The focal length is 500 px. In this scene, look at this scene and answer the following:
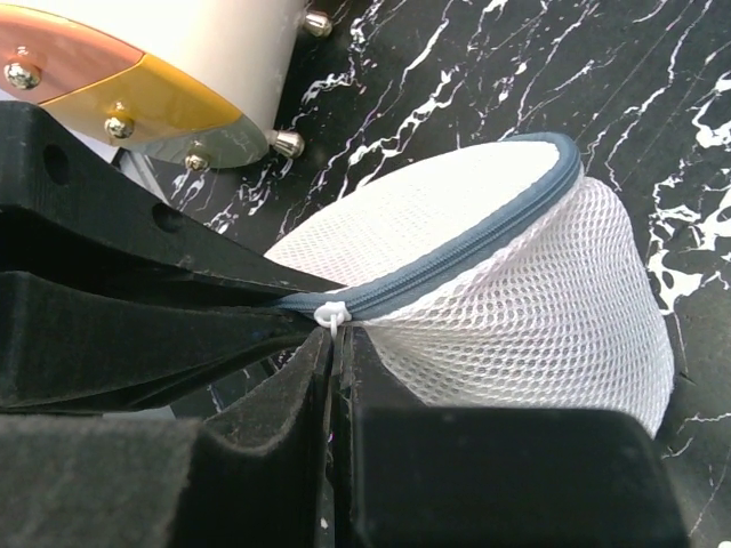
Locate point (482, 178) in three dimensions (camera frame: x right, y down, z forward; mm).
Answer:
(43, -35, 184)

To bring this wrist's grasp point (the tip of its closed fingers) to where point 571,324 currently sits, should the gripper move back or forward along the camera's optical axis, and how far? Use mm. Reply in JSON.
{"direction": "forward", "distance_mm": 22}

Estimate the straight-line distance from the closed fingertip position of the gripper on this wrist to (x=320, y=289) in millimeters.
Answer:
17

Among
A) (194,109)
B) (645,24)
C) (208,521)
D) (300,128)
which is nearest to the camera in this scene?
(208,521)

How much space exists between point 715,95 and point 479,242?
21.4cm

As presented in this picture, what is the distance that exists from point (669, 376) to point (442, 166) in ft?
0.457

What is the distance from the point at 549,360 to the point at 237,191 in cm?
42.4

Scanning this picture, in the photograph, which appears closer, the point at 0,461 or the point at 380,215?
the point at 0,461

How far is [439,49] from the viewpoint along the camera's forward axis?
0.398 metres

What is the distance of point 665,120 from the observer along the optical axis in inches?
11.11

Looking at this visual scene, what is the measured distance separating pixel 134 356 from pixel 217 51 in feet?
1.035

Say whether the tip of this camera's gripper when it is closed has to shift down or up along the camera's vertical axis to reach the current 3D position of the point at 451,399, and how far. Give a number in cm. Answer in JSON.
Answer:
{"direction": "down", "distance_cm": 2.2}

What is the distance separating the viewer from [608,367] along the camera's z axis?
0.181 meters

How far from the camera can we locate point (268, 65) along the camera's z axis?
0.418 meters

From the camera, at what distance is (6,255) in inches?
3.73

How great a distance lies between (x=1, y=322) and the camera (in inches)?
3.16

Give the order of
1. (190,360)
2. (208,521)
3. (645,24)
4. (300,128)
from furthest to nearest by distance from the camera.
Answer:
1. (300,128)
2. (645,24)
3. (190,360)
4. (208,521)

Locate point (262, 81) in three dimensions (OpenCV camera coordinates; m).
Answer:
(-0.085, -0.159, 0.408)

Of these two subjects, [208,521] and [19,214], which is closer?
[208,521]

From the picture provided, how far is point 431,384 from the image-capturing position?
15.9 cm

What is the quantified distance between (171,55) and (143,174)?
1.255ft

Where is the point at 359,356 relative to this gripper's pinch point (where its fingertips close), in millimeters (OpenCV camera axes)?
(8, 0, -37)

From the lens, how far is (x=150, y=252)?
116mm

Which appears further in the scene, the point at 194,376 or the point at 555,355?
the point at 555,355

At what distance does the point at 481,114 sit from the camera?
35.9 centimetres

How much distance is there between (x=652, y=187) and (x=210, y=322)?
25.8cm

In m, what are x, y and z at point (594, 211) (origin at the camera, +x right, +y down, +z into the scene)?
(0.084, -0.023, 0.181)
